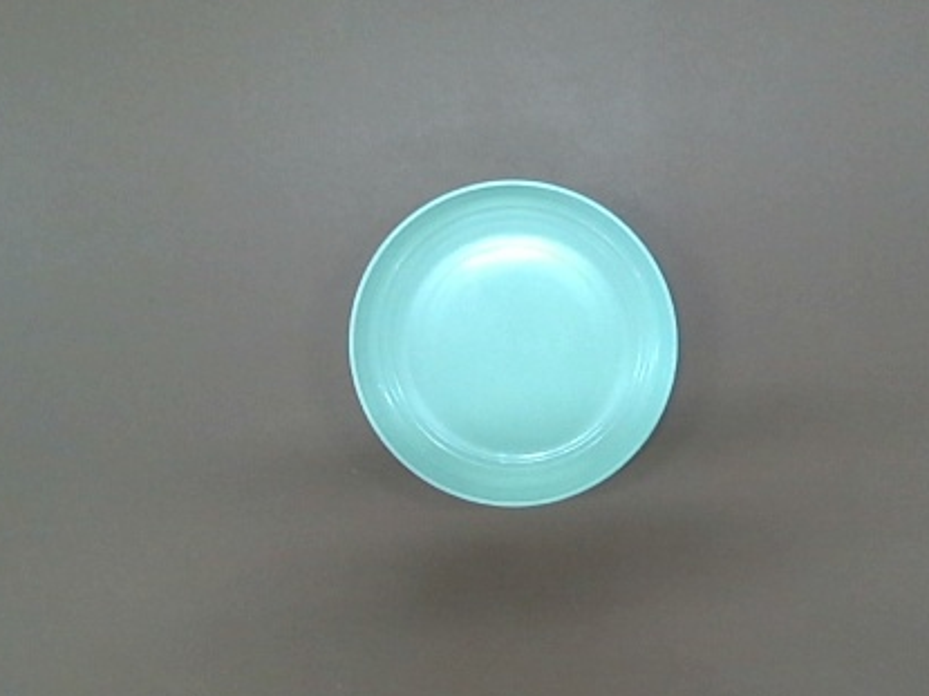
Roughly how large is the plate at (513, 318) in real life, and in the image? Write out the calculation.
Physical span ~ 19.7 cm
Edges: (350, 343), (677, 343)
Span in pixels = 677 - 350 = 327 px
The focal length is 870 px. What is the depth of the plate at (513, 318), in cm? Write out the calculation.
Distance = focal length * physical span / span in pixels = 870 * 19.7 / 327 = 52.4 cm
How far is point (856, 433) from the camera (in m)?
0.559
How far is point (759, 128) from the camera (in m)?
0.527
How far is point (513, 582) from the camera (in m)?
0.574
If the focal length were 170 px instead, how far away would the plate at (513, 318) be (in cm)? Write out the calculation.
Distance = focal length * physical span / span in pixels = 170 * 19.7 / 327 = 10.2 cm
